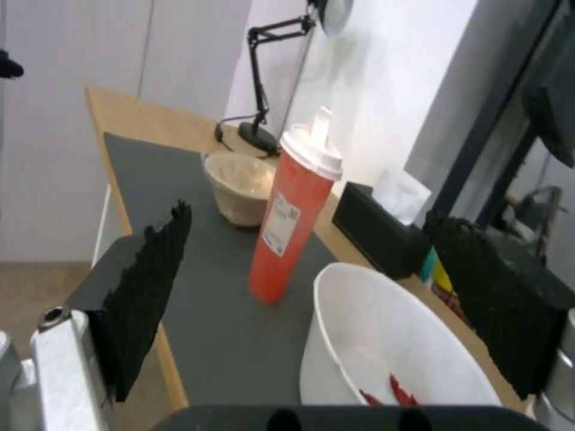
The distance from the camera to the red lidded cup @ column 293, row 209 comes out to 37.4 cm.
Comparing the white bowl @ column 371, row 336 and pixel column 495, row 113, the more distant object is pixel column 495, row 113.
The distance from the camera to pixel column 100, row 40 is 105.9 cm.
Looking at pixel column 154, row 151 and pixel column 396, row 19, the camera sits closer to pixel column 154, row 151.
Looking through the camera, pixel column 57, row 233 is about 123.7 cm away.
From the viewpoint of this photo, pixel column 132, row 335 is 7.9 cm away.
